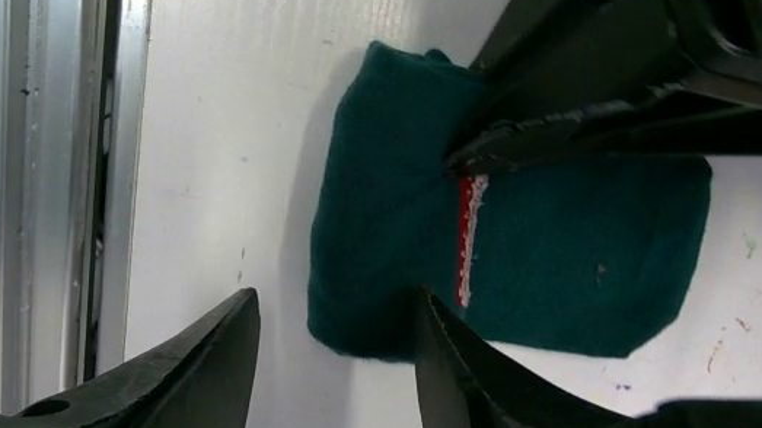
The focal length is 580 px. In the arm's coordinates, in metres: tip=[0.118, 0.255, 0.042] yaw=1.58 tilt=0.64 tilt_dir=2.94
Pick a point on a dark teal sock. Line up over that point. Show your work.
Dark teal sock: pixel (586, 243)
Going straight down, the gripper lands at: (326, 279)
Offset right in the image ≈ 0.086 m
Offset up in the image ≈ 0.005 m
Image right, in the arm's axes = (cos(yaw), sin(yaw)) = (cos(1.58), sin(1.58)) = (-0.009, 1.000)
Image up, in the arm's axes = (-sin(yaw), cos(yaw)) = (-1.000, -0.009)
Move = offset right × image right + offset up × image up = 0.086 × (-0.009, 1.000) + 0.005 × (-1.000, -0.009) = (-0.006, 0.086) m
Target = tip + move = (0.118, 0.255) + (-0.006, 0.086) = (0.112, 0.341) m
Distance to move = √((-0.006)² + 0.086²) = 0.086 m
Lined up before moving (within 0.02 m)? 0.086 ≥ 0.02, so no
